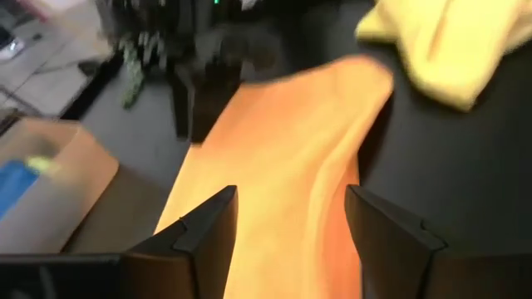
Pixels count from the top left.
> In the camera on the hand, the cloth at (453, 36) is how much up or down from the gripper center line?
up: 7 cm
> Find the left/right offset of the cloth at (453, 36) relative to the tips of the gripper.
right: 14 cm
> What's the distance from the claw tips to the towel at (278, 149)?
14 cm
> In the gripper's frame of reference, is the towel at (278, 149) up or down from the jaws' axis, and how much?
down: 3 cm
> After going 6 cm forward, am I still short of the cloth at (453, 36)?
yes
